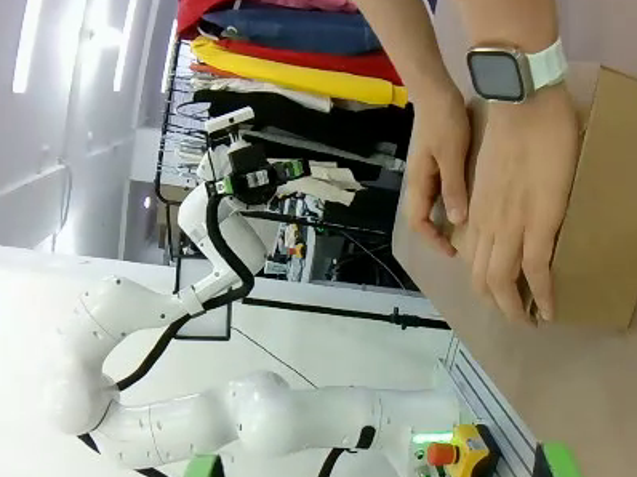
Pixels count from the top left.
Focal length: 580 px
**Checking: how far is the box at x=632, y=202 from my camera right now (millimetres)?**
361 mm.

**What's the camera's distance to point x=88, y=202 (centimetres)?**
497.6 cm.

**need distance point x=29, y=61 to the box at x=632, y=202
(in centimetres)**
375.3 cm.

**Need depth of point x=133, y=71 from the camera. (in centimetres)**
580.6 cm.

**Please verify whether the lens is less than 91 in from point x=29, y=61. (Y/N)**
N.

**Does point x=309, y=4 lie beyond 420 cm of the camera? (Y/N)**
N.

